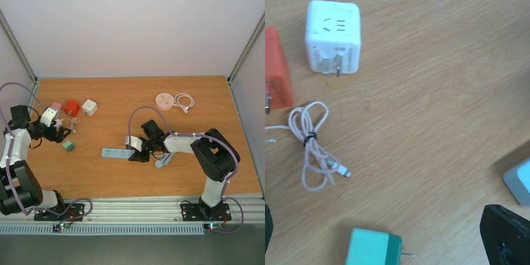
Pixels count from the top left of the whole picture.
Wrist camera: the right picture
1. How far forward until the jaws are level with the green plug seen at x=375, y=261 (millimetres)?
Measured along the approach axis, the fingertips are short of the green plug seen at x=375, y=261 by 51 millimetres.
